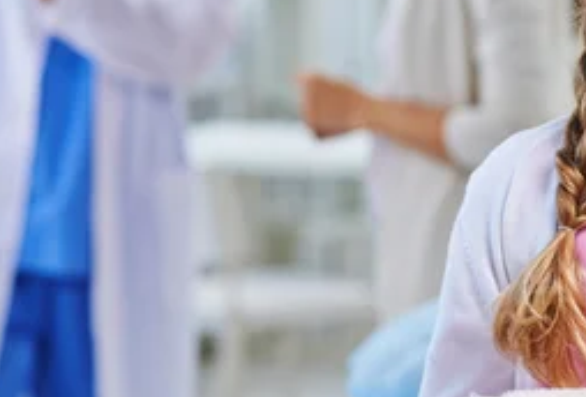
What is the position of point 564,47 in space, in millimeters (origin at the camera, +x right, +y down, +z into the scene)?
(302, -168, 2444)

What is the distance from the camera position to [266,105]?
17.1 feet

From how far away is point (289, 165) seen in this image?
4310mm

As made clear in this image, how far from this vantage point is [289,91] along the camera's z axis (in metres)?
5.20

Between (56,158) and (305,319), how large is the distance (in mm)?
1599

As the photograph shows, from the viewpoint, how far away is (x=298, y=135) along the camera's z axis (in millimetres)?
4644

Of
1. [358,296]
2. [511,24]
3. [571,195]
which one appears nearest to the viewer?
[571,195]

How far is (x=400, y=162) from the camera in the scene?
249cm

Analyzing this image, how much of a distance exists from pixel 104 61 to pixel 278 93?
8.65 feet

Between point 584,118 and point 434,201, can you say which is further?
point 434,201

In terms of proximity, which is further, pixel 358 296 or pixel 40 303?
pixel 358 296

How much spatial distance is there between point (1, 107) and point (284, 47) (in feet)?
8.91

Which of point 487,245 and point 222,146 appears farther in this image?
point 222,146

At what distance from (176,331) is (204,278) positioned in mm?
2037

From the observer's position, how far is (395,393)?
1.75m

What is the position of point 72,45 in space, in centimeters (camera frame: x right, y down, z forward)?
(-26, -18, 262)

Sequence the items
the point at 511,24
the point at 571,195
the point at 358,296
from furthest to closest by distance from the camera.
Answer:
1. the point at 358,296
2. the point at 511,24
3. the point at 571,195

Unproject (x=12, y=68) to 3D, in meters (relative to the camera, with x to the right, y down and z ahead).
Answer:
(-0.33, -0.15, 2.58)

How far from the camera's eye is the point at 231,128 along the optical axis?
479 centimetres

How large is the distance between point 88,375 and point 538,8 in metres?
0.72

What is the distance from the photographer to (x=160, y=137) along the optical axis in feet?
8.84

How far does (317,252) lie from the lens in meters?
5.28

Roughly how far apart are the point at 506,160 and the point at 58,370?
60.8 inches
